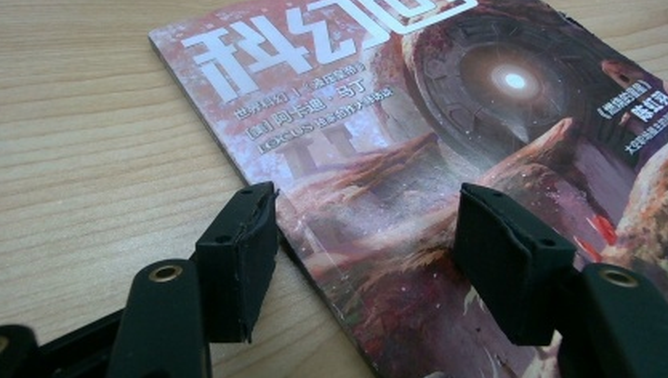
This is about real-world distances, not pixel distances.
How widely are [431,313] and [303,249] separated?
36mm

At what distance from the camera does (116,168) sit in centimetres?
11.6

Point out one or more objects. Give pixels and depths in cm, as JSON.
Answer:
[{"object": "magazine", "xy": [409, 132], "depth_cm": 12.6}]

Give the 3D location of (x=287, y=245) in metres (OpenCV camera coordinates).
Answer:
(-0.013, 0.016, 0.096)

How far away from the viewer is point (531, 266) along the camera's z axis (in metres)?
0.066

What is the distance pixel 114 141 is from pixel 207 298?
84 millimetres

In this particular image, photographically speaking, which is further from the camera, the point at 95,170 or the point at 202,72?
the point at 202,72

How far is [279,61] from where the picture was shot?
0.476ft

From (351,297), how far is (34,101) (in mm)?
134

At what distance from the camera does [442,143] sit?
12.3 centimetres

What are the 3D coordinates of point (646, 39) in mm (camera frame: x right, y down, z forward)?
(178, -85, 197)

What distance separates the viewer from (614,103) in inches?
6.17

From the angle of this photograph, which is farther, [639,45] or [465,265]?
[639,45]

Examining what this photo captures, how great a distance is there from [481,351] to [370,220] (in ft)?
0.137

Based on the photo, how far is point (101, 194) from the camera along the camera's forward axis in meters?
0.110

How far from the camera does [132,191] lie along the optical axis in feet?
0.368

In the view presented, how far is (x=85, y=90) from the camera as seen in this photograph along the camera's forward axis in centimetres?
13.1

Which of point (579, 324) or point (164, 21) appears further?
point (164, 21)
